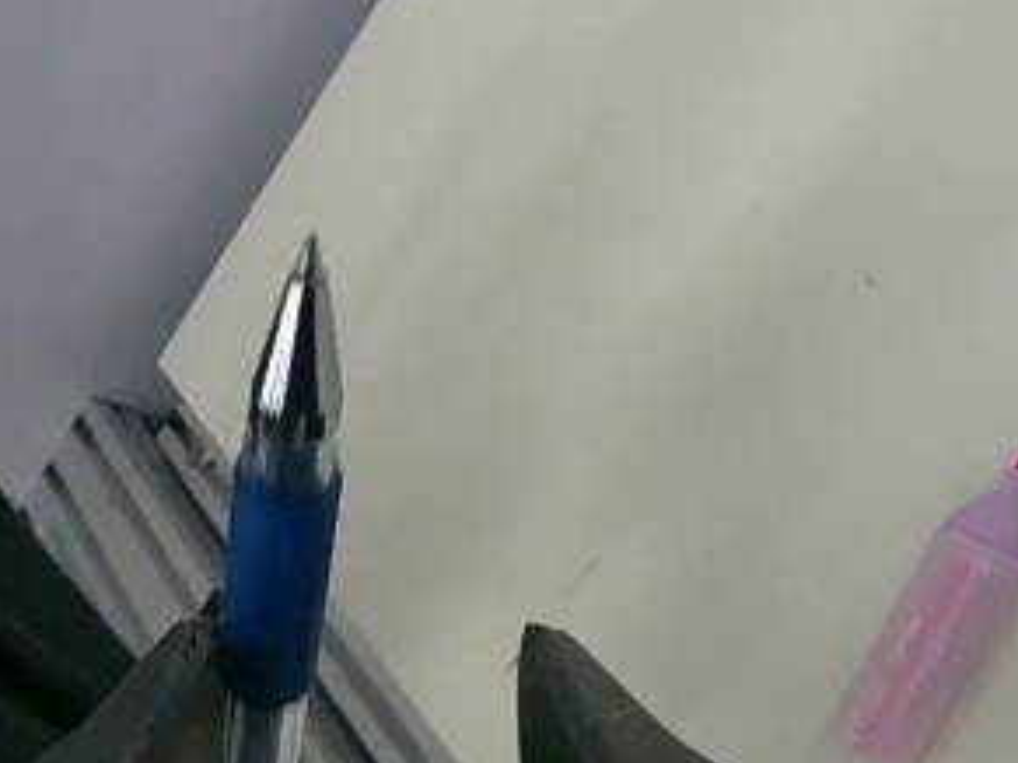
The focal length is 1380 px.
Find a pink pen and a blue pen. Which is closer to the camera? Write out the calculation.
Pink pen: at (956, 603), depth: about 33.9 cm
Blue pen: at (288, 463), depth: about 13.0 cm
Comparison: 13.0 < 33.9
Closer to the camera: blue pen
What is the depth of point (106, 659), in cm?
17.9
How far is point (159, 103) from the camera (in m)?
0.622
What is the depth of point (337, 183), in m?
0.593
